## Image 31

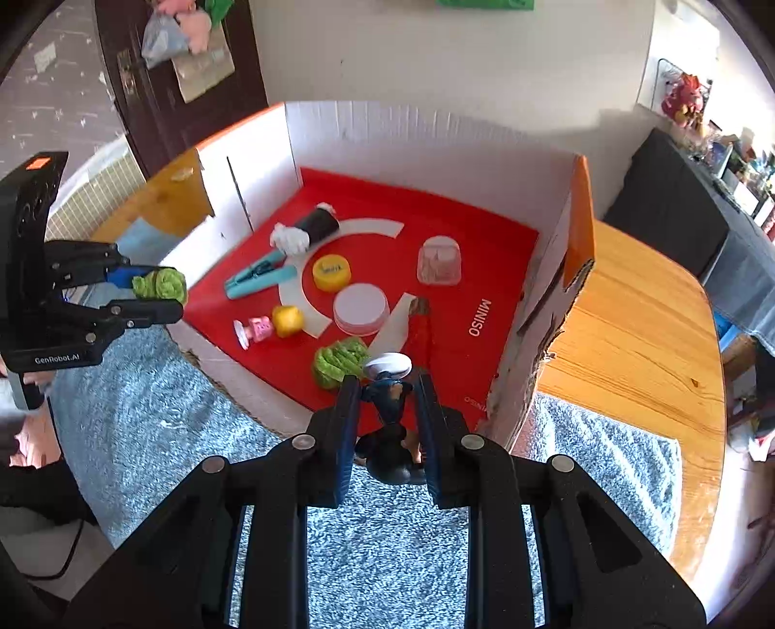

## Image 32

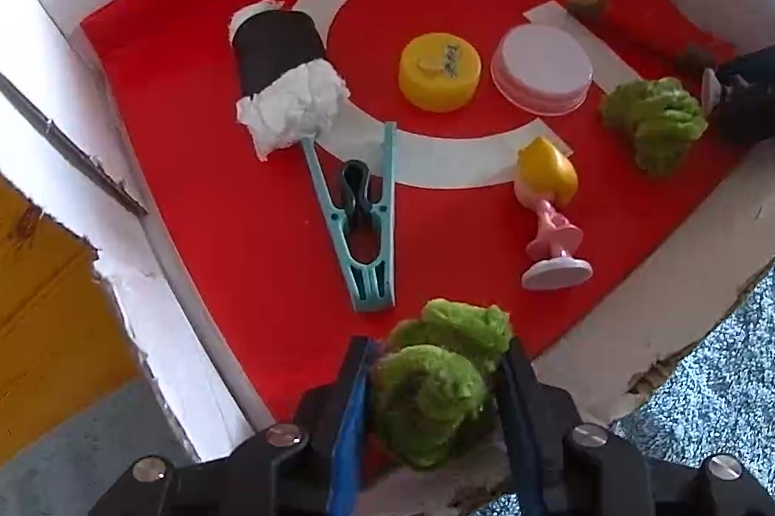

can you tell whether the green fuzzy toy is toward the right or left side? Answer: right
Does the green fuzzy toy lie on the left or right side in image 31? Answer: left
